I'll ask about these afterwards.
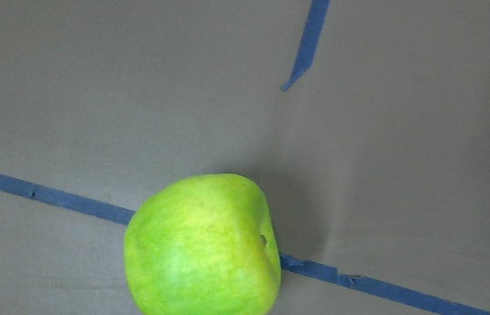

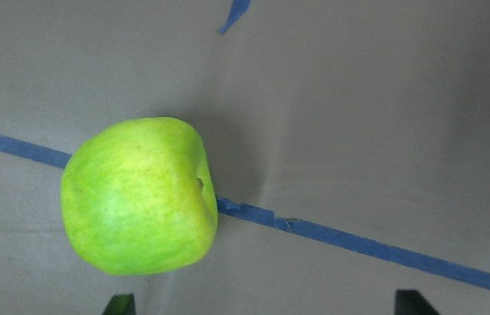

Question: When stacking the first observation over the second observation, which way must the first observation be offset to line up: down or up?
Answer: up

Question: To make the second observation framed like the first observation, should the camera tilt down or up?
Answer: up

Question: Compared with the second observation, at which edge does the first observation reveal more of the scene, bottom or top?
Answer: top

